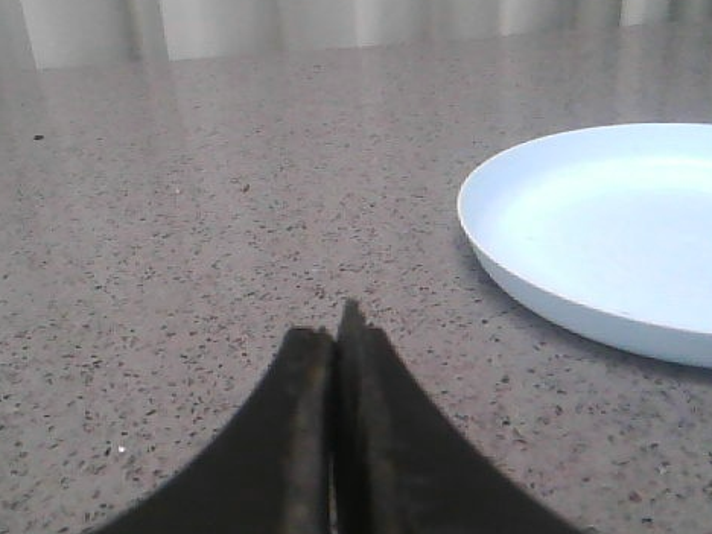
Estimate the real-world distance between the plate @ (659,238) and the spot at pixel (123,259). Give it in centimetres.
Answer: The distance is about 23.4 centimetres.
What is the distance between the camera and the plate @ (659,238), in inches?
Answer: The camera is 12.5 inches from the plate @ (659,238).
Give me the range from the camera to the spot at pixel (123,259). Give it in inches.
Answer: Roughly 13.3 inches from the viewpoint.
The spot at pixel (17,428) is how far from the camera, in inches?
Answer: The depth is 9.5 inches.
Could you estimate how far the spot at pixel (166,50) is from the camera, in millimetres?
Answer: 688 millimetres, roughly.
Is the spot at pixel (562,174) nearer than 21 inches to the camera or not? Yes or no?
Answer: Yes.
